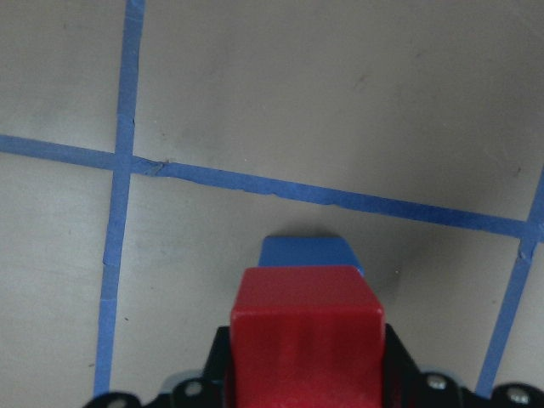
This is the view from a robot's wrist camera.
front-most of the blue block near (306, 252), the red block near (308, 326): red block
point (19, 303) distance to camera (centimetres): 24.1
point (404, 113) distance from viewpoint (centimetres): 21.5
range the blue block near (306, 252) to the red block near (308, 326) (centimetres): 7.7
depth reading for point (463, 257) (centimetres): 23.0
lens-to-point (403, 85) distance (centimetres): 21.2
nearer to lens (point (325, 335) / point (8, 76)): point (325, 335)
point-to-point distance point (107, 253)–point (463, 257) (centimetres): 21.0
